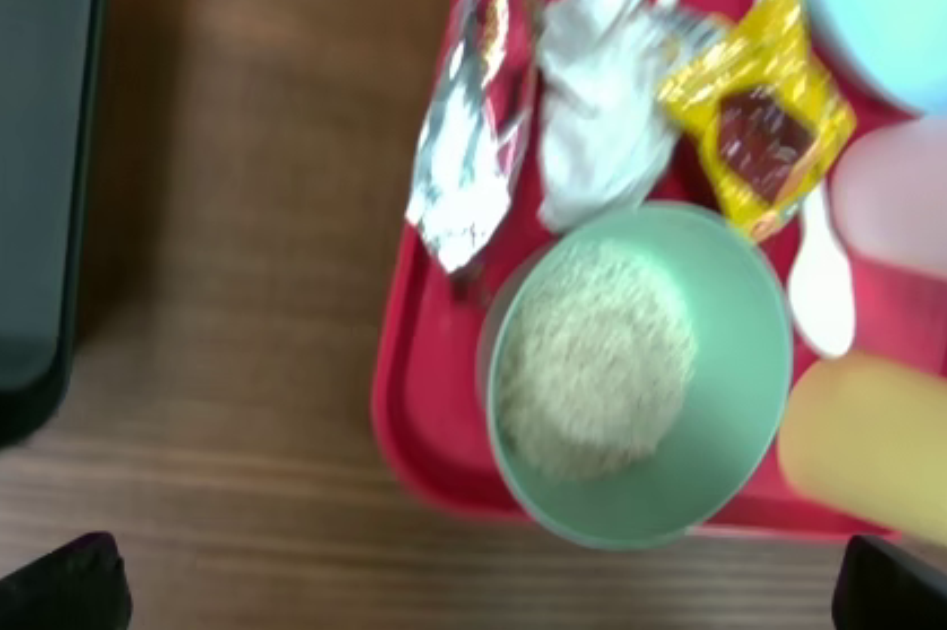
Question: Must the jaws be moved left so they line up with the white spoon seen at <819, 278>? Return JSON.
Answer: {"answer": false}

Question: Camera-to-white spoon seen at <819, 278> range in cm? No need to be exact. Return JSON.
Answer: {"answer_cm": 32}

